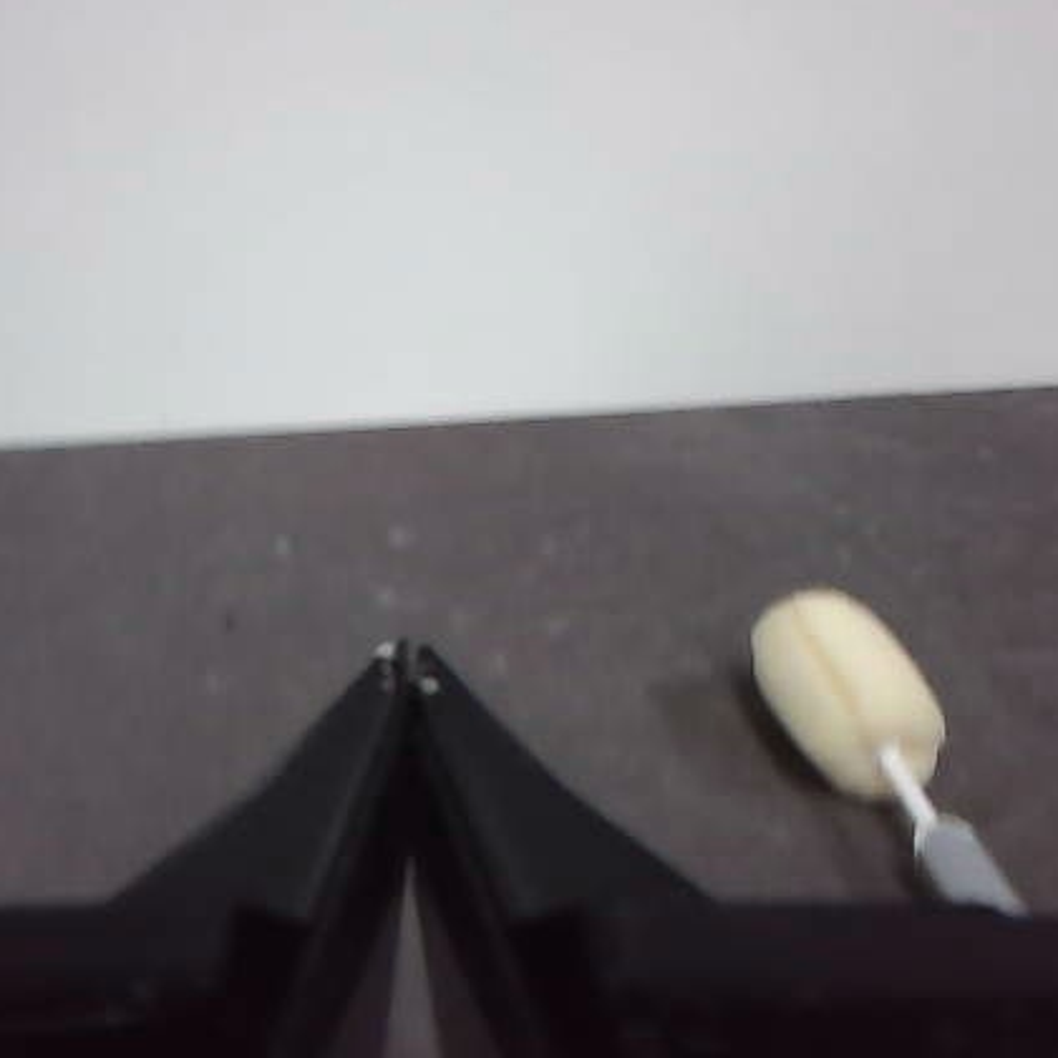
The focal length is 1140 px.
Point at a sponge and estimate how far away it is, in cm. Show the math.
Location: (837, 678)
Opposite edges: (789, 733), (906, 655)
Apparent span = √((906 − 789)² + (733 − 655)²) = 141 px
Physical span ≈ 5.1 cm
Distance = focal length × physical span ÷ apparent span = 1140 × 5.1 ÷ 141 = 41.2 cm
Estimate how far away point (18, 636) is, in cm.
52.5
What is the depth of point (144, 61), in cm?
68.3
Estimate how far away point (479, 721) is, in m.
0.11
